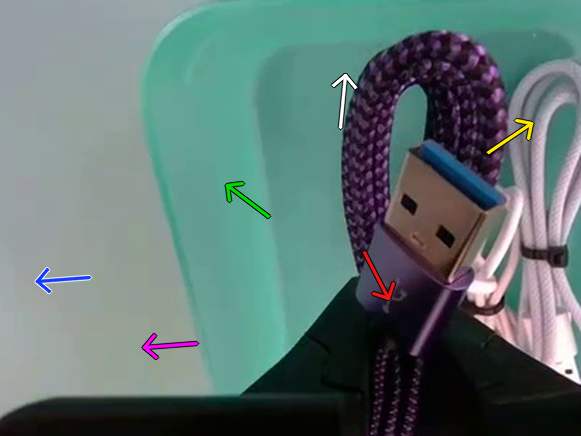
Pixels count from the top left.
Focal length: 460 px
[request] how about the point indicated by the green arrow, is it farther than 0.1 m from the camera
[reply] yep
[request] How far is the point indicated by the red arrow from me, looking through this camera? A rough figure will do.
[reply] The point indicated by the red arrow sits about 0.07 m away.
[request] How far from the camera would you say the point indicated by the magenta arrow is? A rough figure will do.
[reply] The depth is 0.19 m.
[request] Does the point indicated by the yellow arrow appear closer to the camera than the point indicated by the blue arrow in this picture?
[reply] yep
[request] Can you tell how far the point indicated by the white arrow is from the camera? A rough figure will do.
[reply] About 0.14 m from the camera.
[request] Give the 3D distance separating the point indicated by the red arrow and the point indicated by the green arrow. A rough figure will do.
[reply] I'd say 0.10 m.
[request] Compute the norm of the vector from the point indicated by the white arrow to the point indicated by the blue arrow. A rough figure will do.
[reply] About 0.13 m.
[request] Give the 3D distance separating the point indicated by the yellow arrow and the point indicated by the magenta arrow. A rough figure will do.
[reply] Around 0.16 m, point to point.
